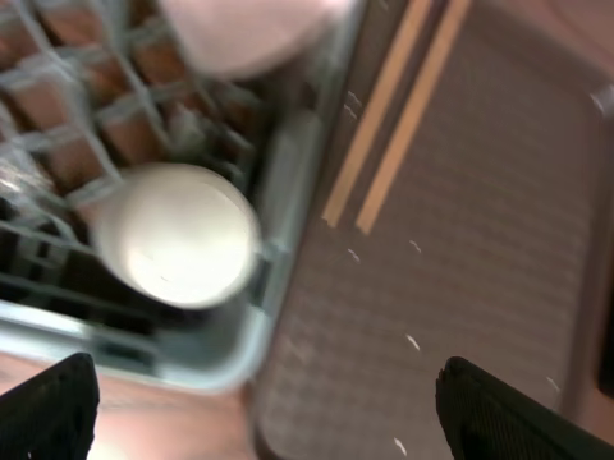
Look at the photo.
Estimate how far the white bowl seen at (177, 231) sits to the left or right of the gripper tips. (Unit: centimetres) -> left: 3.6 cm
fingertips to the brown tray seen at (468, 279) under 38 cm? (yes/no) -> yes
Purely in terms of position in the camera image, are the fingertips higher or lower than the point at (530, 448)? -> higher
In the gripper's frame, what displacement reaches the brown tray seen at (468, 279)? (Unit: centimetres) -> right: 16.5 cm, then down: 11.4 cm, then forward: 21.9 cm
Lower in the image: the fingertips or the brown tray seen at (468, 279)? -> the fingertips
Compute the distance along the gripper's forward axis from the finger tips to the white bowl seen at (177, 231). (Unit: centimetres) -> 7.9 cm
